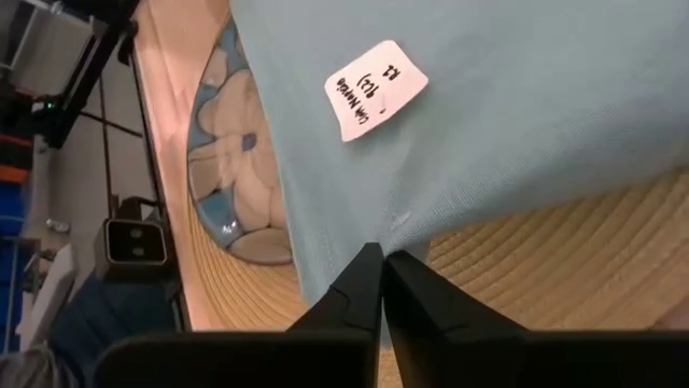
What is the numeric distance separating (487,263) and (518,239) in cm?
1.6

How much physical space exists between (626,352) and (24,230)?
7.528 ft

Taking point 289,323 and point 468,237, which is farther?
point 289,323

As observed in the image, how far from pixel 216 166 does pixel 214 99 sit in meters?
0.06

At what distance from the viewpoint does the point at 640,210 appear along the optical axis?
116 millimetres

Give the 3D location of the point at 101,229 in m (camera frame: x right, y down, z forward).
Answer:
(-0.195, 0.025, 0.275)

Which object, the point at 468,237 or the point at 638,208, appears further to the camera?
the point at 468,237

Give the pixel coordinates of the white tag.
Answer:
(376, 88)

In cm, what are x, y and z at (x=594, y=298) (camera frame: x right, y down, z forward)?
(8.7, 3.5, 12.1)

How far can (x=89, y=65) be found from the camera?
558mm

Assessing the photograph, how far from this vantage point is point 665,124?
10.7 centimetres

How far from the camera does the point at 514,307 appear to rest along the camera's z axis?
0.13 m

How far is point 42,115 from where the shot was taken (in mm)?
585

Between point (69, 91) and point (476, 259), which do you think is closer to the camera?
point (476, 259)

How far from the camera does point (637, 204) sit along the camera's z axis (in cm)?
11.7

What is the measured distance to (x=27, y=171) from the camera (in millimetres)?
1842

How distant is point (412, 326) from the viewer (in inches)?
2.85

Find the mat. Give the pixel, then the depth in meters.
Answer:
(538, 271), 0.132 meters

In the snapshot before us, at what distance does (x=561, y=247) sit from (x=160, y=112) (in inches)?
15.89
